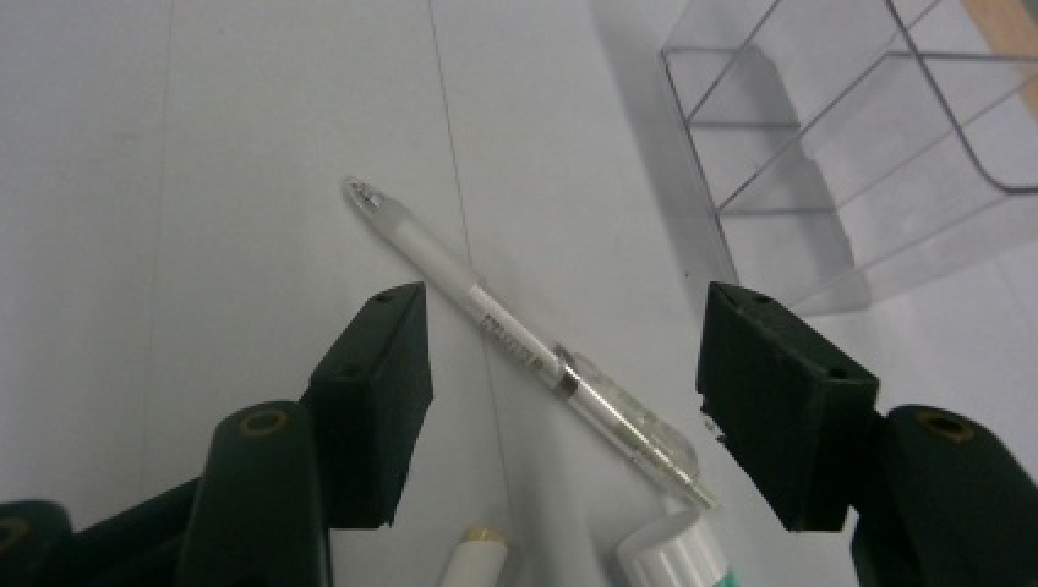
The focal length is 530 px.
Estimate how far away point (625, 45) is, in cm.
22.6
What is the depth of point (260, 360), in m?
0.149
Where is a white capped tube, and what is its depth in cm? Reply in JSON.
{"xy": [667, 556], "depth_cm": 12.9}
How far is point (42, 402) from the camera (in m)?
0.134
